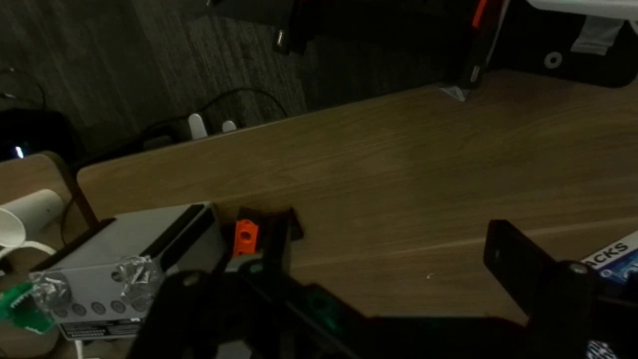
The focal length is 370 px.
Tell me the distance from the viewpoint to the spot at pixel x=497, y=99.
0.559 m.
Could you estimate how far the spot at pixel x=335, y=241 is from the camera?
0.712 m.
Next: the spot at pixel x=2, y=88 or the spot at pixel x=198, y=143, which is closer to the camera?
The spot at pixel x=198, y=143.
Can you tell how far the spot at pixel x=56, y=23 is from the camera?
1.389 m.
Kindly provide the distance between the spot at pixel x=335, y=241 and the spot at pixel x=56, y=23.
1.429 m.
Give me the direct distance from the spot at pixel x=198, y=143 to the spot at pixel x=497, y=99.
0.514 m.
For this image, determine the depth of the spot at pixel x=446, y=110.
0.579 m.
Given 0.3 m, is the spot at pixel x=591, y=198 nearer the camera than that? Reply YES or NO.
NO.
